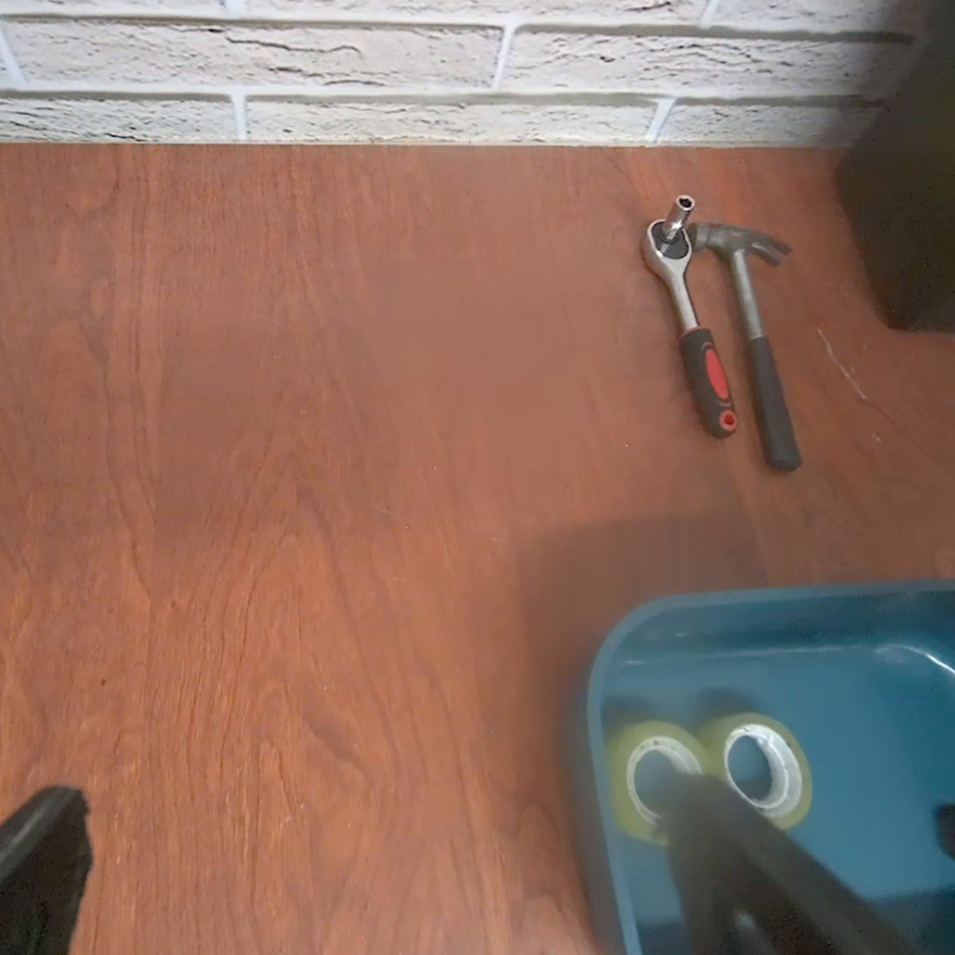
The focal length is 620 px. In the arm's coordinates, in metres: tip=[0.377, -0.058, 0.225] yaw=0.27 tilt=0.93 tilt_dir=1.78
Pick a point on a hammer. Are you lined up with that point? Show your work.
Hammer: pixel (760, 356)
Spot straight below the gripper: (353, 782)
Error right in the image ≈ 0.250 m
Error up in the image ≈ 0.220 m
Image right, in the arm's axes = (cos(yaw), sin(yaw)) = (cos(0.27), sin(0.27)) = (0.964, 0.267)
Image up, in the arm's axes = (-sin(yaw), cos(yaw)) = (-0.267, 0.964)
Move = error right · image right + error up · image up = 0.250 · (0.964, 0.267) + 0.220 · (-0.267, 0.964) = (0.182, 0.279) m
Goal = tip + move = (0.377, -0.058) + (0.182, 0.279) = (0.559, 0.221) m
Distance to move = √(0.182² + 0.279²) = 0.333 m
Lined up (within 0.02 m)? 0.333 ≥ 0.02, so no
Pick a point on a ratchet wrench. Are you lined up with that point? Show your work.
Ratchet wrench: pixel (689, 323)
Spot straight below the gripper: (353, 782)
Error right in the image ≈ 0.209 m
Error up in the image ≈ 0.242 m
Image right, in the arm's axes = (cos(yaw), sin(yaw)) = (cos(0.27), sin(0.27)) = (0.964, 0.267)
Image up, in the arm's axes = (-sin(yaw), cos(yaw)) = (-0.267, 0.964)
Move = error right · image right + error up · image up = 0.209 · (0.964, 0.267) + 0.242 · (-0.267, 0.964) = (0.137, 0.289) m
Goal = tip + move = (0.377, -0.058) + (0.137, 0.289) = (0.514, 0.231) m
Distance to move = √(0.137² + 0.289²) = 0.320 m
Lined up (within 0.02 m)? 0.320 ≥ 0.02, so no
